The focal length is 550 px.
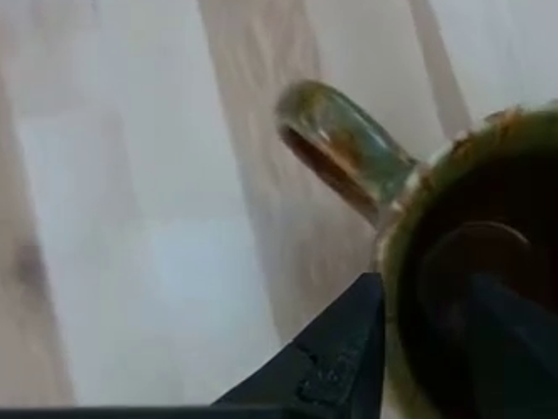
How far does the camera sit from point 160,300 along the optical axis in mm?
244

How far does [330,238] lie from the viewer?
242 mm

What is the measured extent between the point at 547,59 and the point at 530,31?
1.6cm

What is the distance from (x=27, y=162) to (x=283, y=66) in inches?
4.62

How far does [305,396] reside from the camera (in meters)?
0.061

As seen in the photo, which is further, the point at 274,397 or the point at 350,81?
the point at 350,81

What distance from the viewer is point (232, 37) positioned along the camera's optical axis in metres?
0.251

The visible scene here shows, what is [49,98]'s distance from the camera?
10.07 inches

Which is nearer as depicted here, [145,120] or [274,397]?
[274,397]

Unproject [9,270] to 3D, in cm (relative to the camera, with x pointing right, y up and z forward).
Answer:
(-11.3, -2.6, 25.5)

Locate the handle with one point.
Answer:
[335, 148]

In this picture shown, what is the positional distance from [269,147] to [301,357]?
182 millimetres

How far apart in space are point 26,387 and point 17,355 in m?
0.014

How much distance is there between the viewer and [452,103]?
240mm

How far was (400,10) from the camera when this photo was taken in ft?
0.804

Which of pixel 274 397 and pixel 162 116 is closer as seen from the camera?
pixel 274 397

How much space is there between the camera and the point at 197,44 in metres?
0.252

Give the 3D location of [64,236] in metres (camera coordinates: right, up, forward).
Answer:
(-0.089, -0.011, 0.250)
